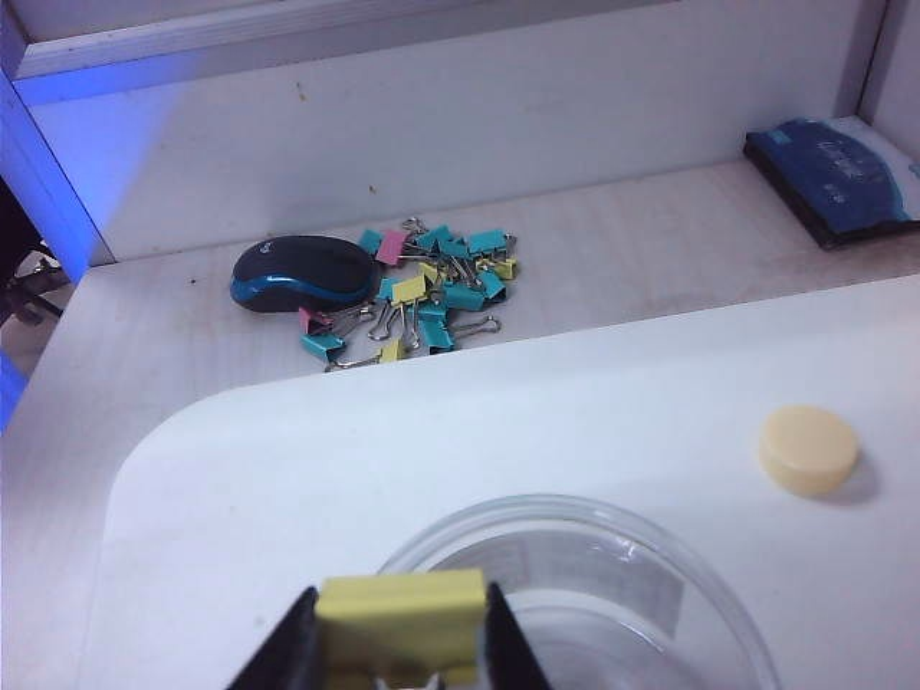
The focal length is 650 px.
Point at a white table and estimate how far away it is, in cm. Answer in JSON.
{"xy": [433, 430], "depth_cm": 28.0}
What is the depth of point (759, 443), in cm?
24.8
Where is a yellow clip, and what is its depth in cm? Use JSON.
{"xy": [403, 610], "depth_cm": 9.5}
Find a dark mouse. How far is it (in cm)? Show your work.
Location: (304, 270)
Edge pixels: (232, 276), (381, 276)
Apparent size = 381 - 232 = 149 px
True size ≈ 9.9 cm
Distance = focal length × true size / apparent size = 650 × 9.9 / 149 = 43.2 cm
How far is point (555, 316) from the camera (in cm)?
40.9
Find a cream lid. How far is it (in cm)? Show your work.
Location: (810, 452)
Edge pixels: (787, 490), (826, 411)
Apparent size = √((826 - 787)² + (490 - 411)²) = 88 px
True size ≈ 3.4 cm
Distance = focal length × true size / apparent size = 650 × 3.4 / 88 = 25.1 cm
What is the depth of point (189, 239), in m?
0.511
